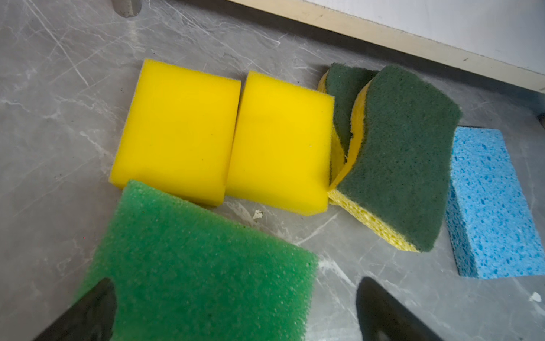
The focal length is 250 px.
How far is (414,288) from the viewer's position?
0.715ft

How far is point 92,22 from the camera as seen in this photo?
0.180m

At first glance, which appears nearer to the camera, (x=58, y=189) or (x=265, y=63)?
(x=58, y=189)

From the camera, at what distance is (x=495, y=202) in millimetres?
250

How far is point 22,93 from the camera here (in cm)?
15.2

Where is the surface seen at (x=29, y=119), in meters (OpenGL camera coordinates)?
(-0.169, 0.033, -0.150)

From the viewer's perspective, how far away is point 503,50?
219mm

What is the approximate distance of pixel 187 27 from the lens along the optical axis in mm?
207

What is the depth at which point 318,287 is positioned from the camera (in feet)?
0.630

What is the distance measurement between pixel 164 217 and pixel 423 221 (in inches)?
6.21

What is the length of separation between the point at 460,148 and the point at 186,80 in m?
0.250

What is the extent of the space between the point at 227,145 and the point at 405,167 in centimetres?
11.8

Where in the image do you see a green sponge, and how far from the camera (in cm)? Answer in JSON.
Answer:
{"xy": [198, 279], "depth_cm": 12.8}

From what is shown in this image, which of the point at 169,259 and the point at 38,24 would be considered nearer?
the point at 169,259

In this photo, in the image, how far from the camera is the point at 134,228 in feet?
0.400

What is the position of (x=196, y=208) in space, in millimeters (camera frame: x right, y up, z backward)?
(-43, -20, -136)

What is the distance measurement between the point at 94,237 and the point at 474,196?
11.87 inches

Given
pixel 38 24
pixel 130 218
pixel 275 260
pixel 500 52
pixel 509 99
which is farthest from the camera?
pixel 509 99
